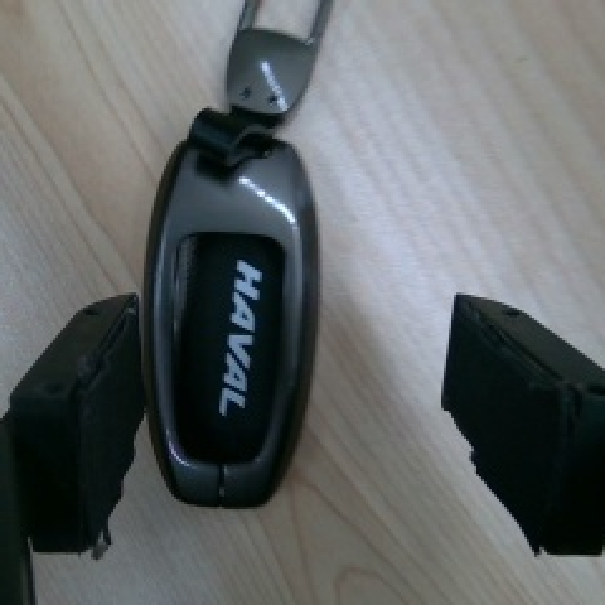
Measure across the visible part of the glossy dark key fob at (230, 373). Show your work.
Real size ≈ 8.0 cm
Opposite edges: (230, 165), (230, 505)
Size in pixels = 505 − 165 = 340 px
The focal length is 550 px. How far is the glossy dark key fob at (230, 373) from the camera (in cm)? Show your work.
Distance = focal length × real size ÷ size in pixels = 550 × 8.0 ÷ 340 = 12.9 cm
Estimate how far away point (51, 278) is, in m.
0.146
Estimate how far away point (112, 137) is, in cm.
14.4
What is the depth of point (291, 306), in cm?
12.6
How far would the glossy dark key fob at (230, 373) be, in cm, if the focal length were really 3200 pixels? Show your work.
Distance = focal length × real size ÷ size in pixels = 3200 × 8.0 ÷ 340 = 75.3 cm
